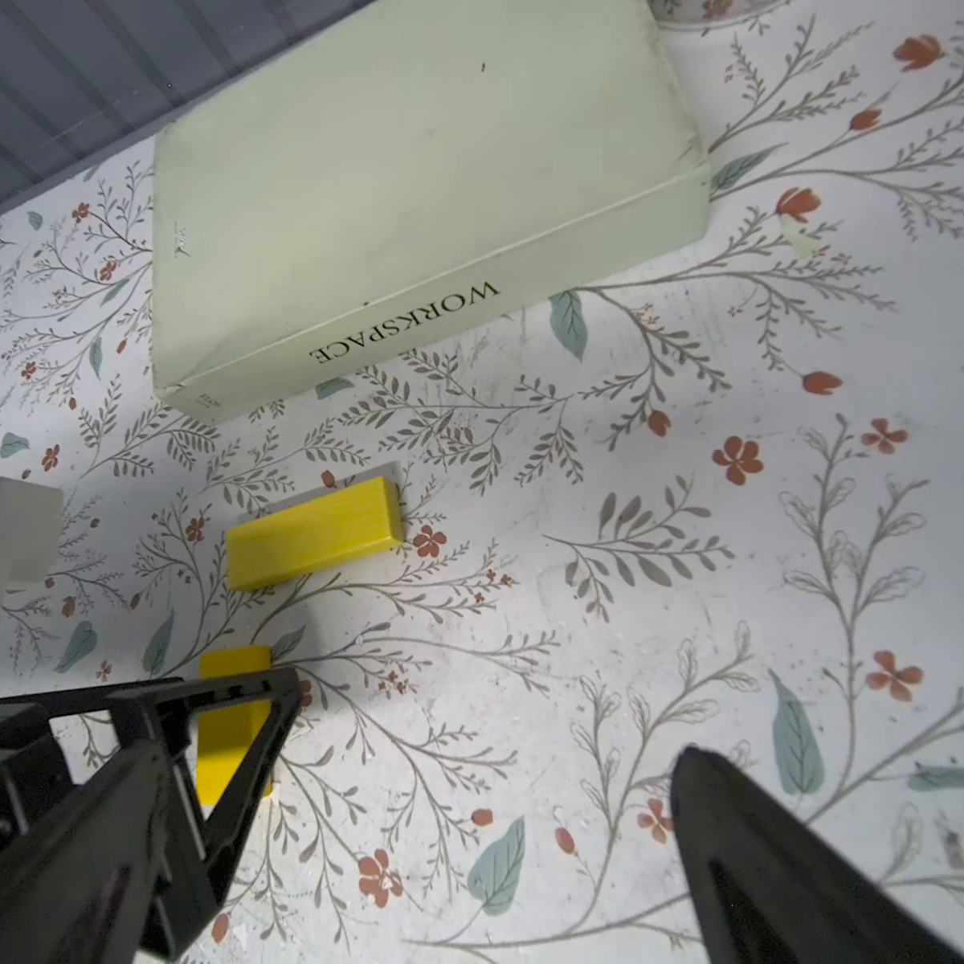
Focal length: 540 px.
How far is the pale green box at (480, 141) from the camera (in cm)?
26.2
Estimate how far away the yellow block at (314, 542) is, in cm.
24.6
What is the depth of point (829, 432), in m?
0.198
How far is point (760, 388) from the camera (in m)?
0.211
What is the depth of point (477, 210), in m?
0.234
